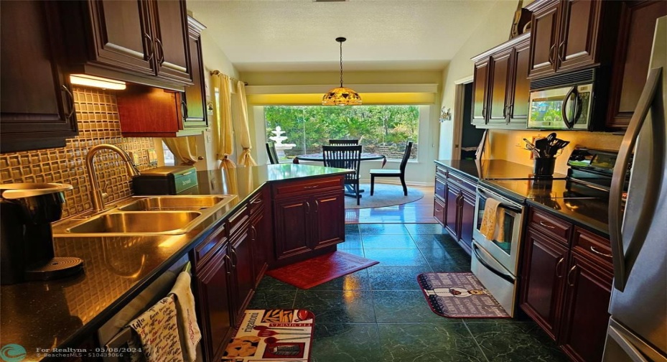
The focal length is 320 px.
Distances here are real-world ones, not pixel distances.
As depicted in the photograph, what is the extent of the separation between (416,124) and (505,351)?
5507 millimetres

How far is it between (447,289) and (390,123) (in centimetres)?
490

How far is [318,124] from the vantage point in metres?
7.06

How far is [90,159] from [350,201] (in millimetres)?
4129

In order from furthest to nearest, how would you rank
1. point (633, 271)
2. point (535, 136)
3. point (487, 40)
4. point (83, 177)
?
1. point (487, 40)
2. point (535, 136)
3. point (83, 177)
4. point (633, 271)

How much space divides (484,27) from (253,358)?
4753 mm

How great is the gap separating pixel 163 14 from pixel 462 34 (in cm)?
437

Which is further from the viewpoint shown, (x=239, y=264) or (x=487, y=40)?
(x=487, y=40)

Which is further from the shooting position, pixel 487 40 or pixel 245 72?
pixel 245 72

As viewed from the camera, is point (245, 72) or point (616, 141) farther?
point (245, 72)

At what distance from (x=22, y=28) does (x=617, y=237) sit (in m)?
2.17

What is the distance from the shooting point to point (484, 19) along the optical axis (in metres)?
4.35

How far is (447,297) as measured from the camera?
2487 mm

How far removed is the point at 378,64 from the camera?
6.02 m

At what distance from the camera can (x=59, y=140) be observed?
1187mm

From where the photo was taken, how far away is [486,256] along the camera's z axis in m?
2.55

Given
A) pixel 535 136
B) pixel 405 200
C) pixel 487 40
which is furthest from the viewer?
pixel 405 200

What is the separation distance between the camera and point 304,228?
3009 millimetres

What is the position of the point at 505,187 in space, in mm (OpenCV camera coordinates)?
(1257, 45, 2353)

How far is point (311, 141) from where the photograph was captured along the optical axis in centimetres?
715

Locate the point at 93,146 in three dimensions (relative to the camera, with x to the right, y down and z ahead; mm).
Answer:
(-1366, -198, 1837)

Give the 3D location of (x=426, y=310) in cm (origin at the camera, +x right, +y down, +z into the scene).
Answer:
(67, 94, 233)

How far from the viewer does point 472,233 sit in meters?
2.91
